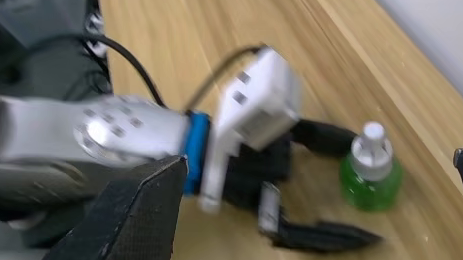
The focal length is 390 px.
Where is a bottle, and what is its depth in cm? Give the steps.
Location: (371, 174)
Edge pixels: (348, 155), (400, 181)
Span in pixels = √((400 − 348)² + (181 − 155)²) = 58 px
Real span ≈ 4.5 cm
Distance from the camera = focal length × real span ÷ span in pixels = 390 × 4.5 ÷ 58 = 30.3 cm
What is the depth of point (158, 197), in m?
0.08
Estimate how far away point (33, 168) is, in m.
0.25
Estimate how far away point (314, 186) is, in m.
0.33
